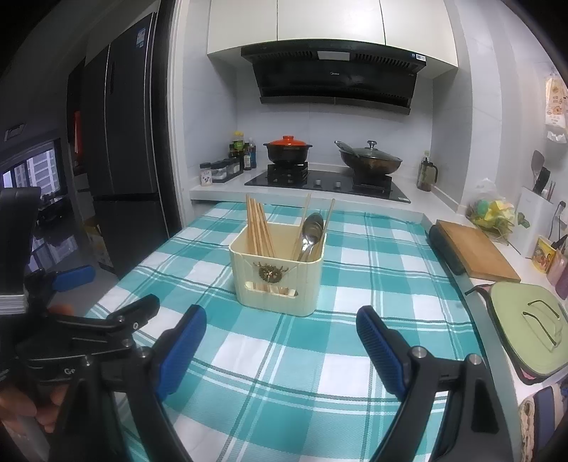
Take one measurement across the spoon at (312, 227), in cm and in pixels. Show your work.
True size ≈ 8.6 cm
Edge pixels: (308, 256), (315, 212)
Size in the image = √((315 − 308)² + (256 − 212)²) = 45 px
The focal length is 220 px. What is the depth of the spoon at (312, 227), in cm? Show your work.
Distance from the camera = focal length × true size ÷ size in the image = 220 × 8.6 ÷ 45 = 42.0 cm
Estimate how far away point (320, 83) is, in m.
0.928
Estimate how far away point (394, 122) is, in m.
1.031
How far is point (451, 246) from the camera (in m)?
0.477
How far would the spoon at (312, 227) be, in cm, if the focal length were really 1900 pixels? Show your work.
Distance from the camera = focal length × true size ÷ size in the image = 1900 × 8.6 ÷ 45 = 363.1 cm
